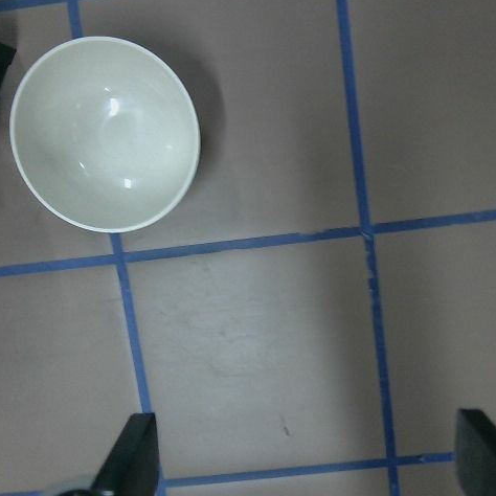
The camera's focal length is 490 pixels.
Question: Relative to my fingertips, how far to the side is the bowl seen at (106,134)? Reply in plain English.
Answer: For the bowl seen at (106,134): 16.3 centimetres to the left.

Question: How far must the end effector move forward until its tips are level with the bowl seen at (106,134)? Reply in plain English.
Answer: About 30.6 centimetres along the axis.

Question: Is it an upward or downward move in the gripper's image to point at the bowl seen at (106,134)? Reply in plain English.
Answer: Shift up.

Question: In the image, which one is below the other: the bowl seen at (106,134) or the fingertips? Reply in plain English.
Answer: The fingertips appear below the bowl seen at (106,134) in the image.

